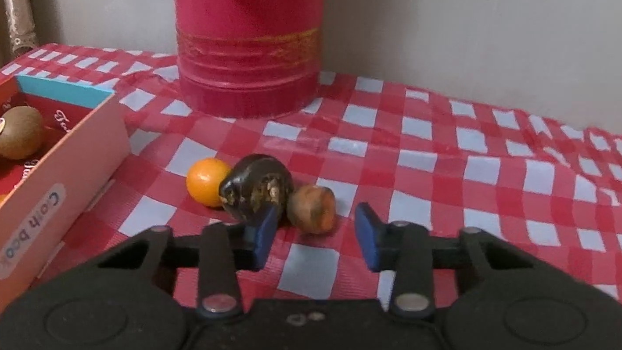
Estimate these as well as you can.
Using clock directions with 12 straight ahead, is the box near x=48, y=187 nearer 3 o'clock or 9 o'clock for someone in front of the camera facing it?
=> 3 o'clock
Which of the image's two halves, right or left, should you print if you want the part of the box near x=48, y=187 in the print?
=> left
